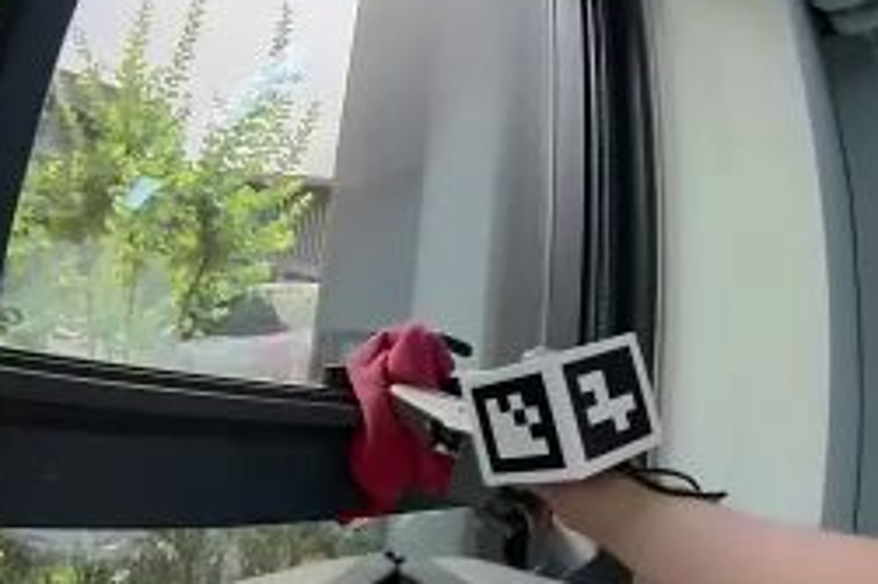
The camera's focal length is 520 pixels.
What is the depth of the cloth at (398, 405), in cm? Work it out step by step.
Real size: about 14.6 cm
Edges: (398, 326), (398, 505)
Size in pixels = 505 - 326 = 179 px
Depth = focal length * real size / size in pixels = 520 * 14.6 / 179 = 42.4 cm
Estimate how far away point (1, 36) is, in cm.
24.4
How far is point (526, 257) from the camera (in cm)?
76.5
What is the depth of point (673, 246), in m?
0.673
